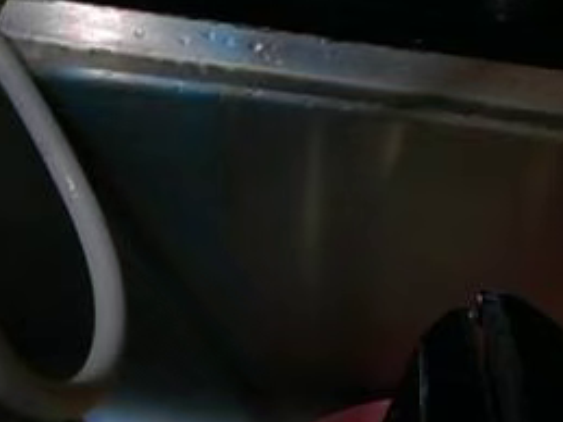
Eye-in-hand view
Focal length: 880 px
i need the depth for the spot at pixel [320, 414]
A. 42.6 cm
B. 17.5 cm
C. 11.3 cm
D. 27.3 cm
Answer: A
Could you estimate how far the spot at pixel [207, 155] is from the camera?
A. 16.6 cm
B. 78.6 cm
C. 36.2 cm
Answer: C
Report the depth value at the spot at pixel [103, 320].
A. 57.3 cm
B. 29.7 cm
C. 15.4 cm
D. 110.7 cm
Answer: B
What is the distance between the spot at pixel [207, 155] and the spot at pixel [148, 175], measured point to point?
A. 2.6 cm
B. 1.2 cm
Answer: A
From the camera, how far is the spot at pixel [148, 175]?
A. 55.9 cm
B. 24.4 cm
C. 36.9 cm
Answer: C
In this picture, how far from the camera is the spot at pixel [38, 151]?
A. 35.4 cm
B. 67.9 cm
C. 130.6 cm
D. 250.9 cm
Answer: A
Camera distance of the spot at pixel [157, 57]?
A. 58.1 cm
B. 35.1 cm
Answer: B
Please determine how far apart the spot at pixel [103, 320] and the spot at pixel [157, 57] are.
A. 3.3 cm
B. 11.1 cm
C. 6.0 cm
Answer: B
